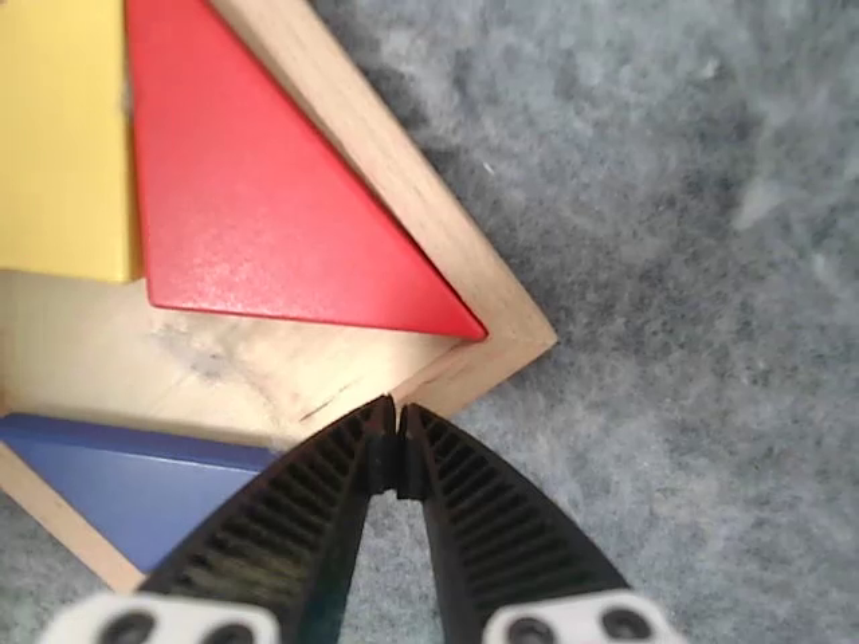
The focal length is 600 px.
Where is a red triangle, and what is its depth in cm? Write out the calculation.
Pixel: (257, 203)
Endpoints: (151, 302), (330, 147)
Size in the image = √((330 - 151)² + (302 - 147)²) = 237 px
True size ≈ 4.8 cm
Distance = focal length · true size / size in the image = 600 · 4.8 / 237 = 12.2 cm
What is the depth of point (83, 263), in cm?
12.0
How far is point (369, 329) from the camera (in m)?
0.132
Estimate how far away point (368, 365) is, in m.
0.134
